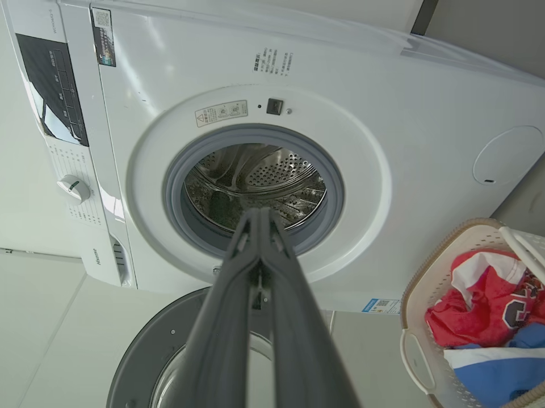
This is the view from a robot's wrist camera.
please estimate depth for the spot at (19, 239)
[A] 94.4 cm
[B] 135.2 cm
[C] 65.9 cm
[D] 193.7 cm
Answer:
B
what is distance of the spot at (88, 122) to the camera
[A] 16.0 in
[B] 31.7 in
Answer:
A
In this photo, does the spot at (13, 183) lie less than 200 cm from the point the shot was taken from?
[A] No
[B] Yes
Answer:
B
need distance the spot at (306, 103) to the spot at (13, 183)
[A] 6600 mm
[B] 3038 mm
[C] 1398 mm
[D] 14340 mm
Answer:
C
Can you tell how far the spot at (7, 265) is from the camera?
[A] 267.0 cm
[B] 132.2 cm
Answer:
B
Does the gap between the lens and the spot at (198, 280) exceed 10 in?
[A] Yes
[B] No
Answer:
A
